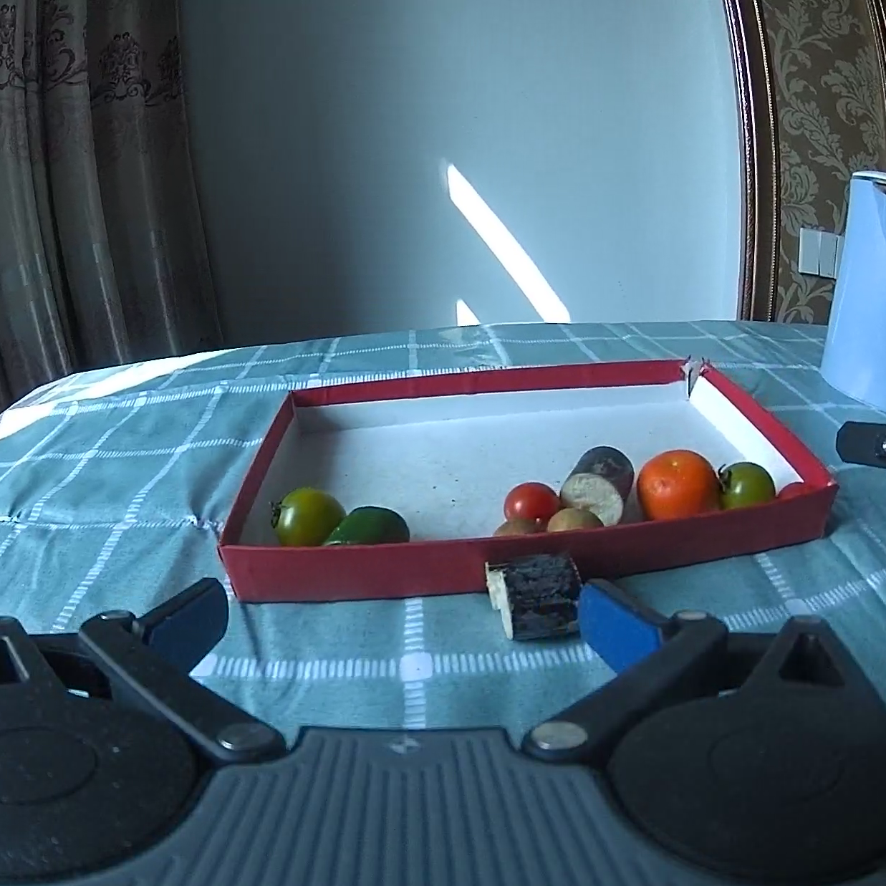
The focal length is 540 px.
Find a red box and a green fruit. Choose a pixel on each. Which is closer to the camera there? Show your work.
Red box: pixel (437, 450), depth ≈ 34.8 cm
Green fruit: pixel (306, 515), depth ≈ 24.5 cm
Compare the depths: 24.5 < 34.8
Answer: green fruit
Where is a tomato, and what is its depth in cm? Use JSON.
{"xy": [676, 483], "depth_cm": 24.2}
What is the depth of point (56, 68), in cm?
63.2
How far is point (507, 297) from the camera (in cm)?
109.2
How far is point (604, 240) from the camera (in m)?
0.97
